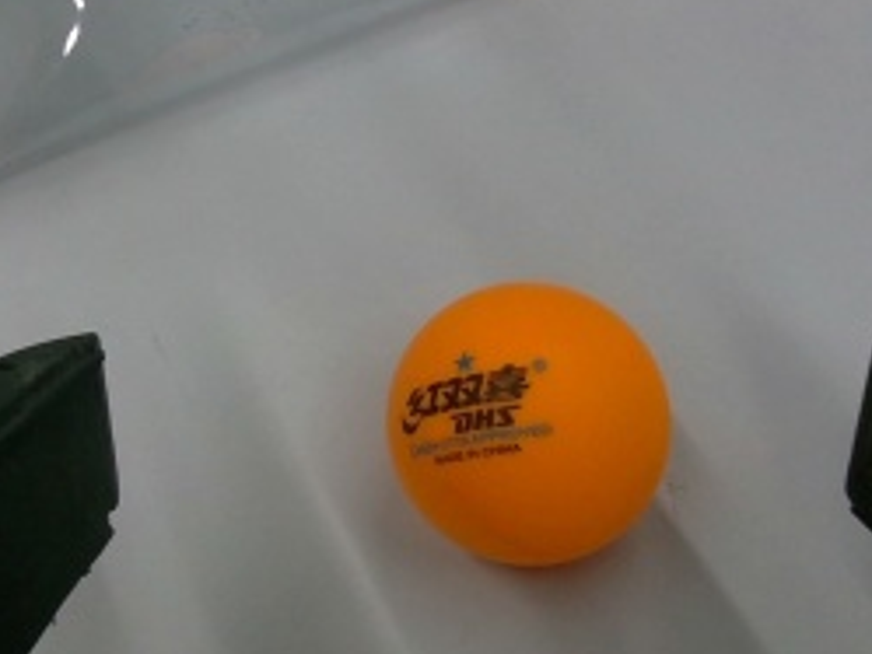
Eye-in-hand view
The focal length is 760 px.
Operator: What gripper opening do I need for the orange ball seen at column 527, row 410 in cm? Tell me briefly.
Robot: 3.7 cm, roughly.
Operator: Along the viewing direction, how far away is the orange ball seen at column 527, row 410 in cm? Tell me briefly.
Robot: 9.2 cm, roughly.
